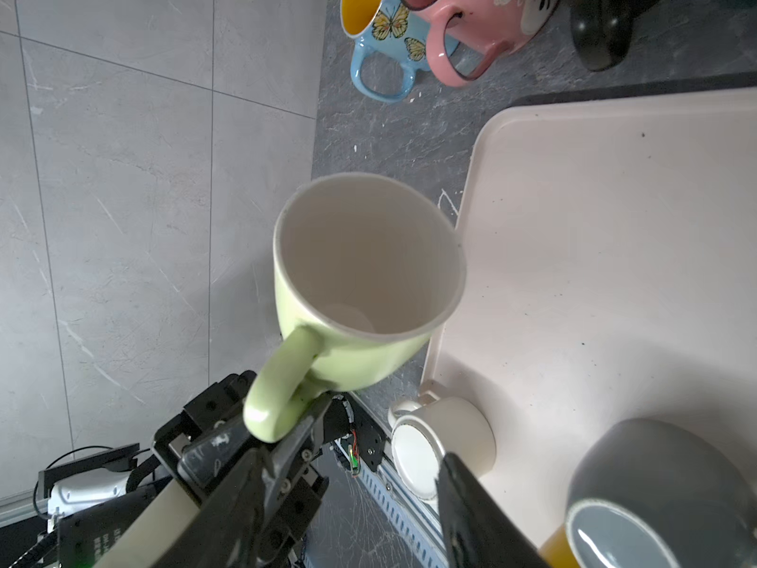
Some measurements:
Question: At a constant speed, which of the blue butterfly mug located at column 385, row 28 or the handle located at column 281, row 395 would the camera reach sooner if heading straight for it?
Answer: the handle

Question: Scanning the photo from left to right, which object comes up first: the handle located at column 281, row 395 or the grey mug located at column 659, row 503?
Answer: the handle

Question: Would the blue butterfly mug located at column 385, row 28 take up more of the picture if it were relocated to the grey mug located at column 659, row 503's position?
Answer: yes

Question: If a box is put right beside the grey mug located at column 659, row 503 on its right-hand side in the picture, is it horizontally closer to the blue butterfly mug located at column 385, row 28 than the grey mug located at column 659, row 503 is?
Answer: no

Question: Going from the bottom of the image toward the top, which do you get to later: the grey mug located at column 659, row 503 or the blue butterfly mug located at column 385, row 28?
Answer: the blue butterfly mug

